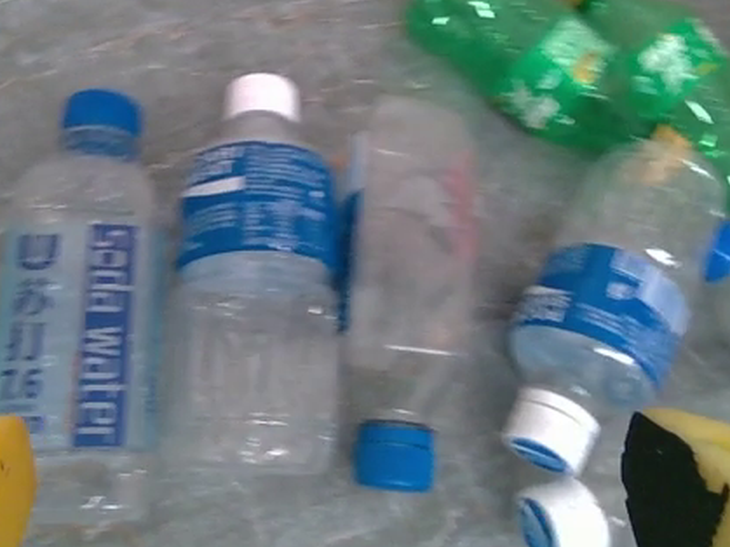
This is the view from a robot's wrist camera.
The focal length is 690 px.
- To slide the white-capped bottle at <258, 272> toward the red-labelled bottle at <406, 272>, which way do I push it, left or right, from the camera's view? Return JSON.
- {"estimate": "right"}
- A sideways reach starts at the red-labelled bottle at <406, 272> and ends at the white-capped bottle at <258, 272>. Which image direction is that, left or right? Return JSON.
- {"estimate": "left"}
